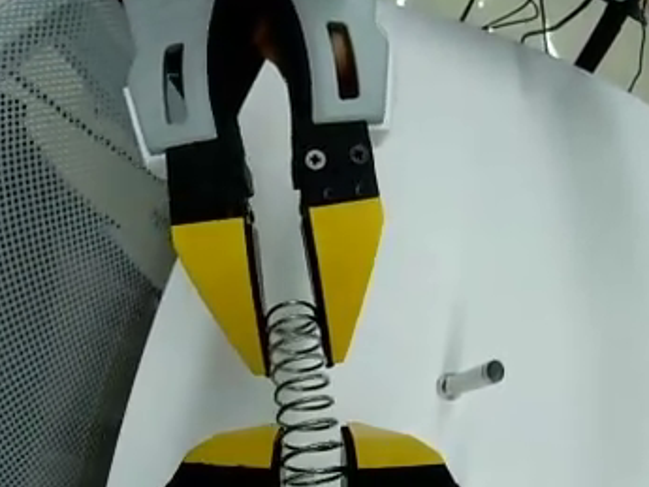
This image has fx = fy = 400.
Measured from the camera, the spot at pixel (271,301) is 24 centimeters away.
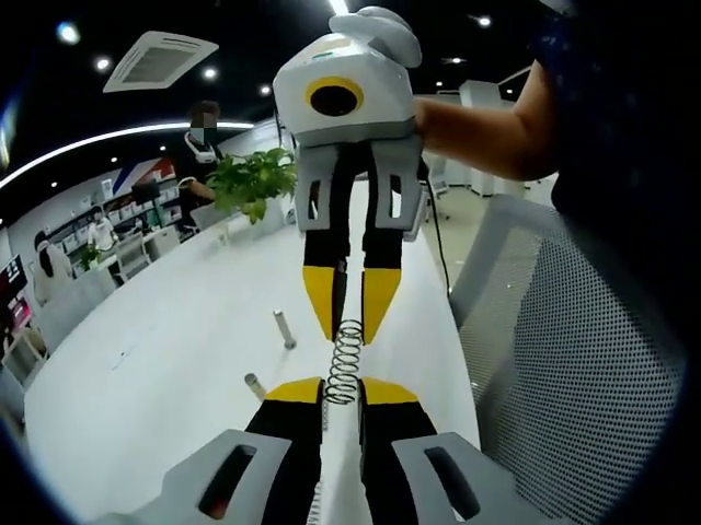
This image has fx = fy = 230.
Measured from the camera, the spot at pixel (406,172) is 12 centimeters away.
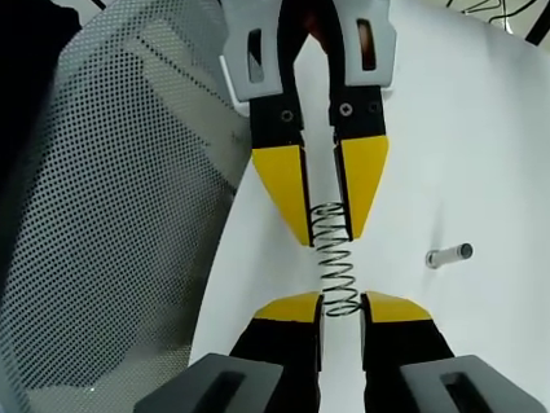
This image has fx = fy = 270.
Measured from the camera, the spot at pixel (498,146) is 22 centimeters away.
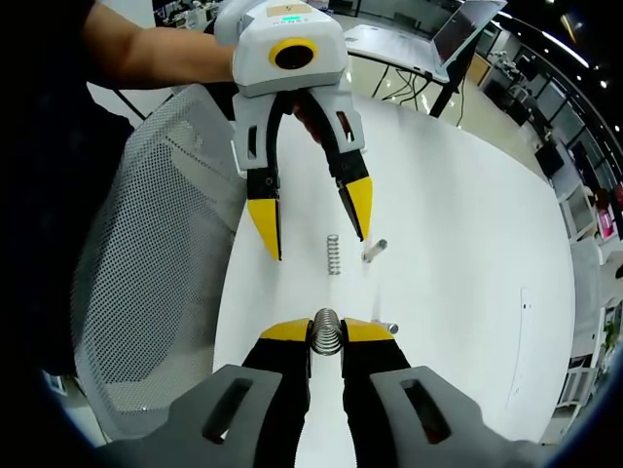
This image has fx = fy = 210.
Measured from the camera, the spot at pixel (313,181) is 31 centimeters away.
